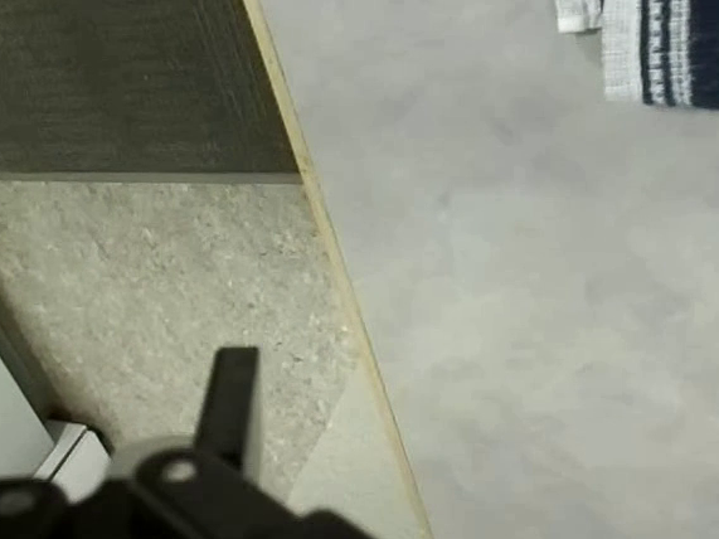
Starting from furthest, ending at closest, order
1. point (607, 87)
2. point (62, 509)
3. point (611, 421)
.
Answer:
1. point (611, 421)
2. point (607, 87)
3. point (62, 509)

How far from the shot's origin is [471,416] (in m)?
0.559

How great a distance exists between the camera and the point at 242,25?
1429 mm

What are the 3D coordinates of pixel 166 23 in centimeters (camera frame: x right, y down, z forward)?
(-31.1, -39.8, 149.0)

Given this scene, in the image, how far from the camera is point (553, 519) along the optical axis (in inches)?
23.31

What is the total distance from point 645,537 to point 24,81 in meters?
1.493

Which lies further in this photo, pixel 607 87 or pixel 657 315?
pixel 657 315

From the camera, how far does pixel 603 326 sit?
1.554 ft

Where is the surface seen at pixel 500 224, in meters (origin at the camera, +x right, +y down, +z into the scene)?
(0.070, -0.022, 0.457)

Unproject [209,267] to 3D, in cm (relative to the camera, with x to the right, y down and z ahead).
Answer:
(-30.0, -0.4, 184.4)

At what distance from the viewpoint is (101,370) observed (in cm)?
226.0

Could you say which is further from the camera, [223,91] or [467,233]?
[223,91]

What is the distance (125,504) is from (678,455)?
0.454m

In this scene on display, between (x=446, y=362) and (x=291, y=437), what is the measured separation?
5.327 ft

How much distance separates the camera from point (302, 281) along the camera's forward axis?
1.748 meters

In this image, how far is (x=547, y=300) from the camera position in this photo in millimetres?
477

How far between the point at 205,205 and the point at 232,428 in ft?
5.347

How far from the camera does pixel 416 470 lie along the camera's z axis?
618 millimetres

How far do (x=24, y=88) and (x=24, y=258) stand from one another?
1.642ft

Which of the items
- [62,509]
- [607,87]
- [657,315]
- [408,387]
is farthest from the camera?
[408,387]

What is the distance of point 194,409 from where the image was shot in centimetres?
220.3

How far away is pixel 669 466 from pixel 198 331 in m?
1.569

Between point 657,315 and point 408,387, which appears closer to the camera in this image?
point 657,315
